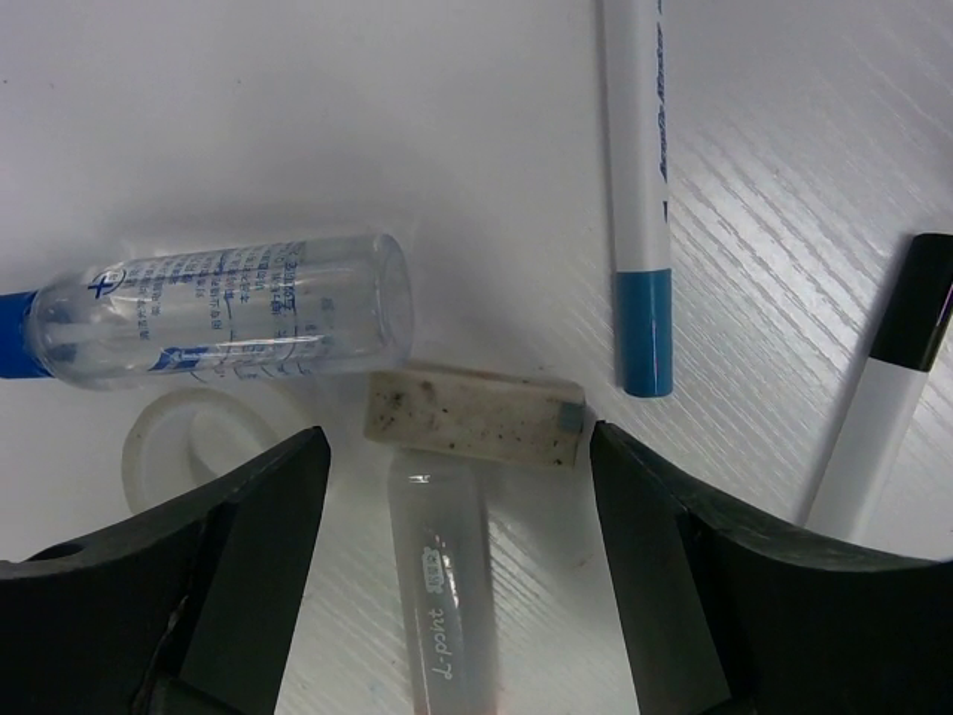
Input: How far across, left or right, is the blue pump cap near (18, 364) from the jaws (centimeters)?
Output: Left 10.7 cm.
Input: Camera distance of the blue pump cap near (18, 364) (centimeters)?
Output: About 14.2 cm.
